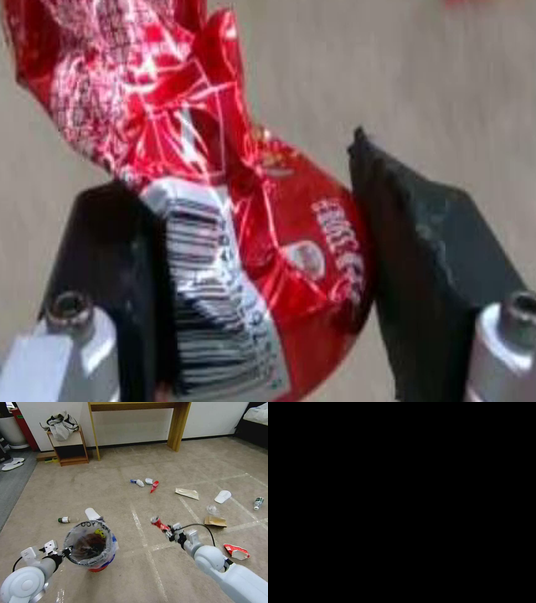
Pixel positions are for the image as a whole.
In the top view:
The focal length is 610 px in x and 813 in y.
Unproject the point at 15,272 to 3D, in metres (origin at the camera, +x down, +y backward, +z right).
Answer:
(0.047, -0.510, -0.222)

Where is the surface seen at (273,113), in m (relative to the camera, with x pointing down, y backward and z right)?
(-0.070, -0.646, 0.004)

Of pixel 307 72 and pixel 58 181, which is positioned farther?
pixel 307 72

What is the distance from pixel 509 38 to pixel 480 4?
0.06m

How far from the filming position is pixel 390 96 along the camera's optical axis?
0.69 metres

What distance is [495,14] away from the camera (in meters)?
0.78

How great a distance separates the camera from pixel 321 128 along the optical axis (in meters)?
0.65

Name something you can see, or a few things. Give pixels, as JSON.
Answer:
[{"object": "wrapper", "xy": [159, 54]}]

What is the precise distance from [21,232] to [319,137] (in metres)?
0.31

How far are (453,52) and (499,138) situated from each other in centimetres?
10.6

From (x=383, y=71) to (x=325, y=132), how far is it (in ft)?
0.36

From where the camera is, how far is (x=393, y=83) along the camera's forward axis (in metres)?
0.69

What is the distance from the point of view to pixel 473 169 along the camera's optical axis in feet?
2.12

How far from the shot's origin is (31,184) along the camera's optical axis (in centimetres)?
55.9

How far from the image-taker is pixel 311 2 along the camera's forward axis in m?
0.75

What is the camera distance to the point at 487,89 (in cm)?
70.9
